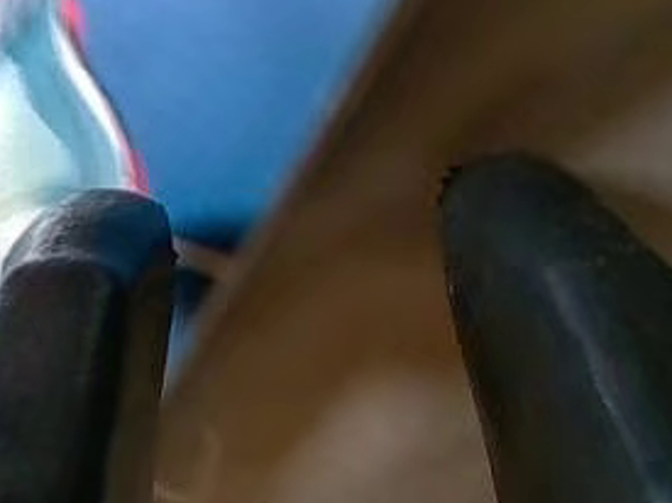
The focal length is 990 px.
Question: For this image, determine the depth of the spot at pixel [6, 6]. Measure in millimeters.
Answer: Roughly 109 millimeters.

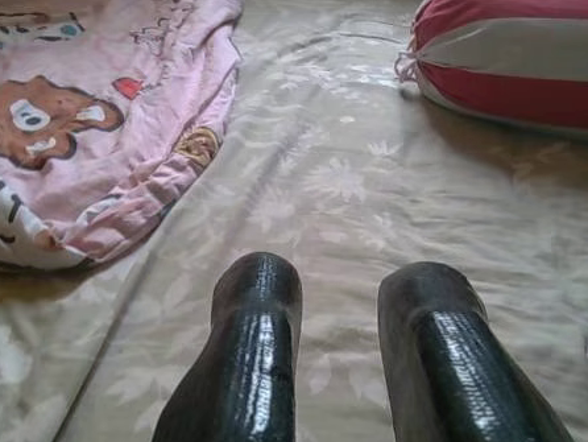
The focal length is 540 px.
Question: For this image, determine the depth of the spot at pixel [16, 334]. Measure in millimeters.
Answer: Roughly 451 millimeters.

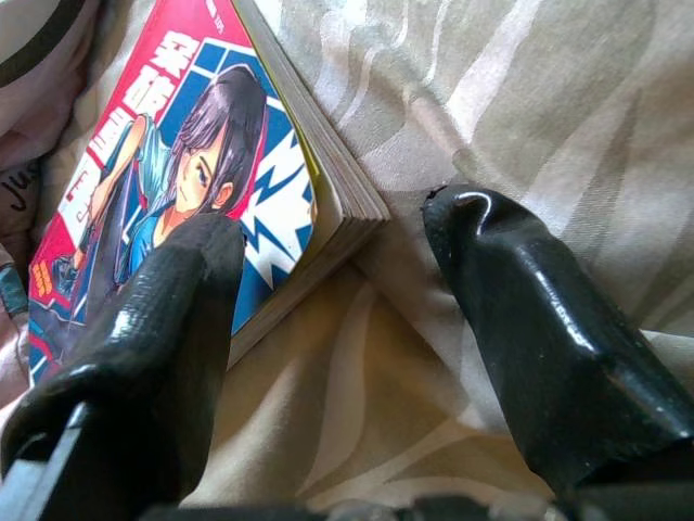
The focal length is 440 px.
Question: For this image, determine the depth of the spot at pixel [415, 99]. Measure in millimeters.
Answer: Roughly 105 millimeters.

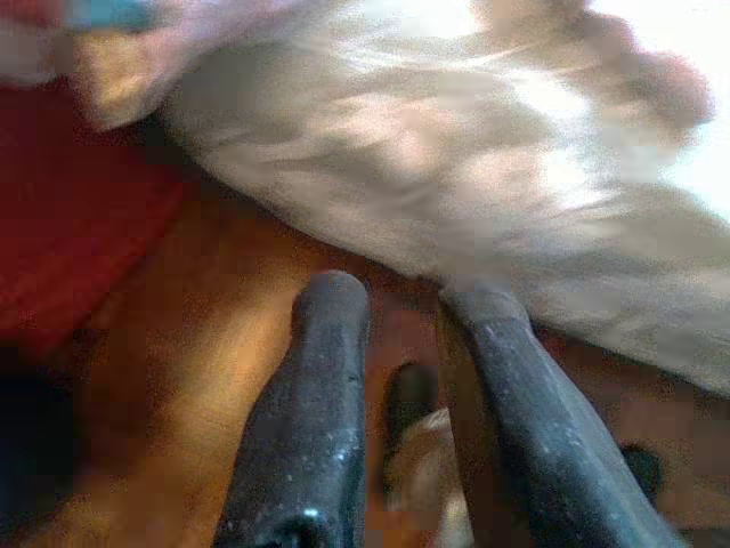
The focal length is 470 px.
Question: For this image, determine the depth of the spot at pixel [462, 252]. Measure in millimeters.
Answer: Roughly 350 millimeters.

